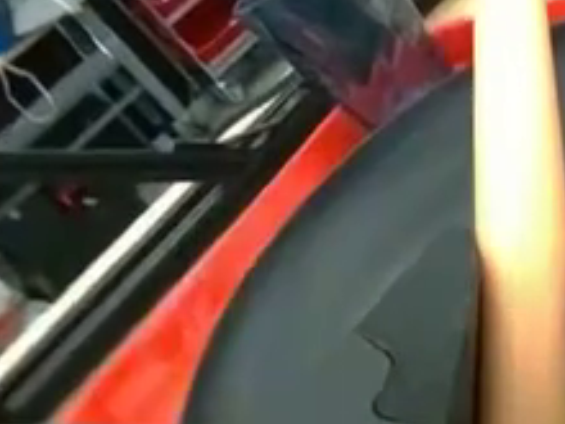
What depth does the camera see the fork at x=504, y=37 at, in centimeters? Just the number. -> 10.8
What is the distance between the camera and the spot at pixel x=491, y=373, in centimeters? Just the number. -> 8.5
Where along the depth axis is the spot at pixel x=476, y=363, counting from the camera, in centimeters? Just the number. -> 8.8
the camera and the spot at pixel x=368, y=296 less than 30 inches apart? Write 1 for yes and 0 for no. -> 1
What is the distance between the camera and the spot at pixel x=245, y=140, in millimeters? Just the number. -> 576
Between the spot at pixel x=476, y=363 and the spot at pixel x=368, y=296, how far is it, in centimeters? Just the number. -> 26.8
